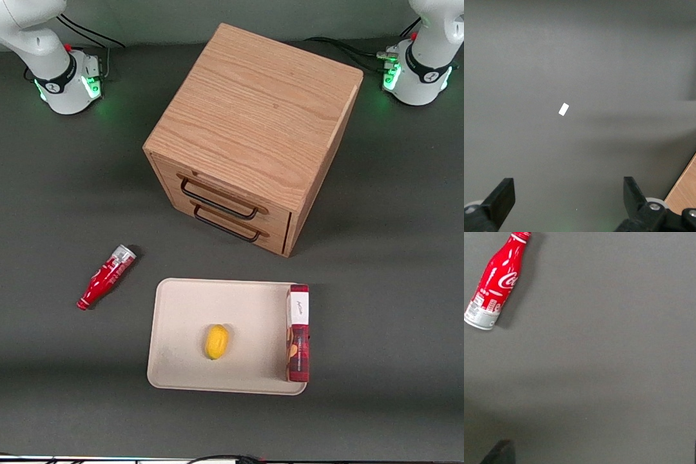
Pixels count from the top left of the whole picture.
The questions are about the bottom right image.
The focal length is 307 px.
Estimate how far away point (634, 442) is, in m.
0.616
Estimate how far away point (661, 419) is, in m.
0.605
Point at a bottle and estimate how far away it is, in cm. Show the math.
Pixel: (496, 280)
Edges: (485, 270), (514, 284)
Apparent size = sqrt((514 - 485)^2 + (284 - 270)^2) = 32 px
Real size: about 5.2 cm
Depth = focal length * real size / apparent size = 307 * 5.2 / 32 = 49.9 cm
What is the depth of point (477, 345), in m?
0.574
